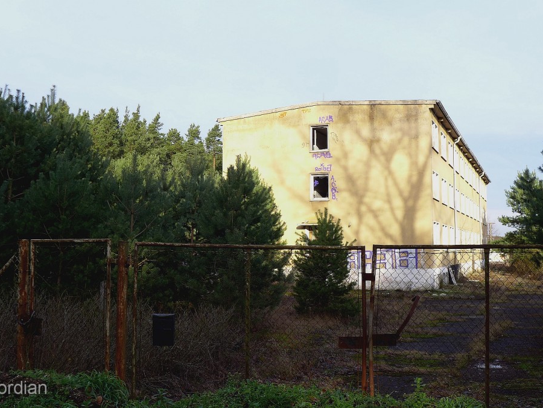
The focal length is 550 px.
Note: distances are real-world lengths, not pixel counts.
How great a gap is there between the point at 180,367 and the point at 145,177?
4.56 metres

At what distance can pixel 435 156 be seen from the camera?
26.6 metres

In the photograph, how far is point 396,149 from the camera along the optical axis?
25.6 metres

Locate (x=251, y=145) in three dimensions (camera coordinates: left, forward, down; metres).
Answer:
(1.00, 28.29, -3.00)

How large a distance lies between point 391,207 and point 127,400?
67.4 ft

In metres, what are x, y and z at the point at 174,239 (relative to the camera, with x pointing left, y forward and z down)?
(2.23, 12.81, 0.82)

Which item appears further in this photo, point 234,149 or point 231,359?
point 234,149

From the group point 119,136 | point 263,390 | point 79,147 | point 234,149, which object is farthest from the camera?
point 119,136

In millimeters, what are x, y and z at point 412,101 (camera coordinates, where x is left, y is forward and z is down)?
(-6547, 25253, -4746)

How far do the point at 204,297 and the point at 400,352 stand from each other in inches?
167

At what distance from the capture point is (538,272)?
67.6 feet

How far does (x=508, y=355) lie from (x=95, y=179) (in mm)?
10115

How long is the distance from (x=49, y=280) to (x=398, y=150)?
1888 cm

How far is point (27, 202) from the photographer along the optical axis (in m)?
10.7

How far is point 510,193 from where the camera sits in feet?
136

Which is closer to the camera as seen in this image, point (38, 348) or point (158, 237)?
point (38, 348)

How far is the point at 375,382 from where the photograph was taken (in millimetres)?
8759

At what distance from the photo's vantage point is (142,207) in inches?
450

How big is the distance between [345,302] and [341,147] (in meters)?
13.5

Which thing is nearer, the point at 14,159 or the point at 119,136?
the point at 14,159

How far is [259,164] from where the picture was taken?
28132 millimetres

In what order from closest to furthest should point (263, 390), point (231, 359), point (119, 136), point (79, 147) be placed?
1. point (263, 390)
2. point (231, 359)
3. point (79, 147)
4. point (119, 136)

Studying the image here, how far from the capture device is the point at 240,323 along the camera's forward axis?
1122cm
